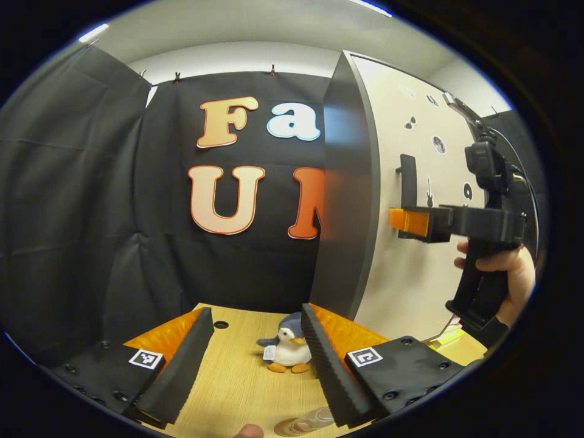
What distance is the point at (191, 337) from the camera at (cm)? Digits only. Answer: 8.8
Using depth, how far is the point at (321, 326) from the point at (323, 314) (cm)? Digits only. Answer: 1.8
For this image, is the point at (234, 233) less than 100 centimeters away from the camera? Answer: Yes.
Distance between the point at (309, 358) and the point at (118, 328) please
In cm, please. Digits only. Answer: 75.3
